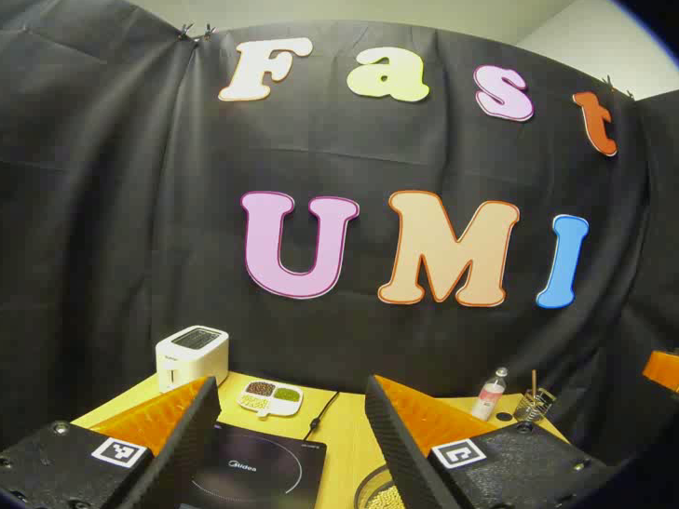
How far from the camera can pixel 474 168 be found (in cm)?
67.8

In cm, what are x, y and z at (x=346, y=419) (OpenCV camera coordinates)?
(3.4, 45.3, 62.2)

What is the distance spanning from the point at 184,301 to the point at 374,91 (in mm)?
871

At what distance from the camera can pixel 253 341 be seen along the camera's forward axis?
763mm

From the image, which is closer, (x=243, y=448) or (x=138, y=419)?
(x=138, y=419)

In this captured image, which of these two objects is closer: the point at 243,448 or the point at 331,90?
the point at 243,448

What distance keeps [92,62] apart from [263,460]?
121.3cm

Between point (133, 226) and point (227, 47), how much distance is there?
77.2 cm

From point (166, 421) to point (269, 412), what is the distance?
0.617 m

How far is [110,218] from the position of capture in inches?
25.80

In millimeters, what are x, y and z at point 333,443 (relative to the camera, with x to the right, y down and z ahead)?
(6, 465, 524)

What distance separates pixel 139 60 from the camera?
60.0 cm

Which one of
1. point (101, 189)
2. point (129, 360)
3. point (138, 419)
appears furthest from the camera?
point (129, 360)

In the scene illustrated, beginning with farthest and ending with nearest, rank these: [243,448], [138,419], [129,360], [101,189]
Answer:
[129,360], [101,189], [243,448], [138,419]

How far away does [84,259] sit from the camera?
59.3 centimetres

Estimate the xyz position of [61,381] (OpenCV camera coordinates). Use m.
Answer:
(-0.777, 0.436, 0.490)

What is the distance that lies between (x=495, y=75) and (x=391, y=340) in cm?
93.4

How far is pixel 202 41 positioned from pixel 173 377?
4.147ft

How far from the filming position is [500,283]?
68.2 centimetres

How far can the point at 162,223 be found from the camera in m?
0.769

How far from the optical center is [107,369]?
659 mm

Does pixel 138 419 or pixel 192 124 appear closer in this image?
pixel 138 419

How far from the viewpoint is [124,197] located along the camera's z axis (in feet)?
2.257
